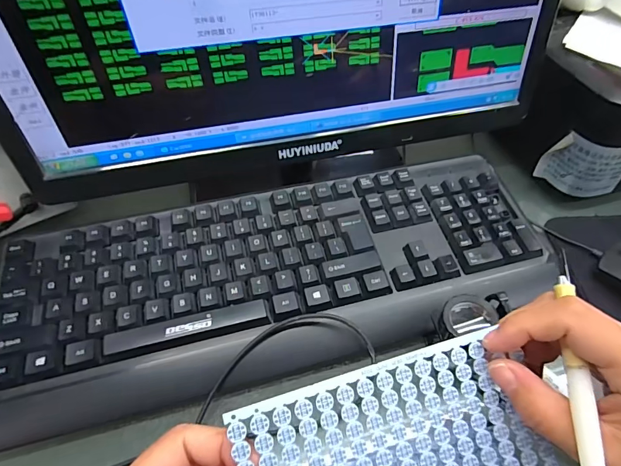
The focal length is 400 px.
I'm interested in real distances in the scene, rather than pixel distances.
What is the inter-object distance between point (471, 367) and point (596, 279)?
0.22 m

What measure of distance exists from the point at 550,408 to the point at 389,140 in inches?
9.96

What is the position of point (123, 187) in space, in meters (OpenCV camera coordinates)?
(-0.165, -0.041, 0.371)

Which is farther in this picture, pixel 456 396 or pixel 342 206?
pixel 342 206

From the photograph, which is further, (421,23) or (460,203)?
(460,203)

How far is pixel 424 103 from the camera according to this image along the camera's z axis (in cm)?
35.4

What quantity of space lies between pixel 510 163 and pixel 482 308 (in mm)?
248

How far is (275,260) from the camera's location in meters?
0.32

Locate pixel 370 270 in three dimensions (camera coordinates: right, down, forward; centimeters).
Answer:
(4.9, 3.0, 32.0)

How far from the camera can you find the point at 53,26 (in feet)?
0.87

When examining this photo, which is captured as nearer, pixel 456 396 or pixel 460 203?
pixel 456 396

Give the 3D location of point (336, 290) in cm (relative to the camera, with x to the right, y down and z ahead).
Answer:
(2.1, 4.4, 31.0)

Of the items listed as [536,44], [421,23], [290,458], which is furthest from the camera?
[536,44]

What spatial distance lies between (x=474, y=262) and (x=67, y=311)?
31.2 centimetres

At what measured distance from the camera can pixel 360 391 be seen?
0.636 ft

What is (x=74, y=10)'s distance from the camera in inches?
10.35

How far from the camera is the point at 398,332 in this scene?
0.31m

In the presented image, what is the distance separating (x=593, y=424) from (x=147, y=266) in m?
0.30

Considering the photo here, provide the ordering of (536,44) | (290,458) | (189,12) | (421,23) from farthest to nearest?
1. (536,44)
2. (421,23)
3. (189,12)
4. (290,458)

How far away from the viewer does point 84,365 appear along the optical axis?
0.29 m

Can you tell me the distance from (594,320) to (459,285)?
0.501 feet

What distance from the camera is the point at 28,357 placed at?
0.28 m

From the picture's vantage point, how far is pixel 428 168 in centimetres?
38.9
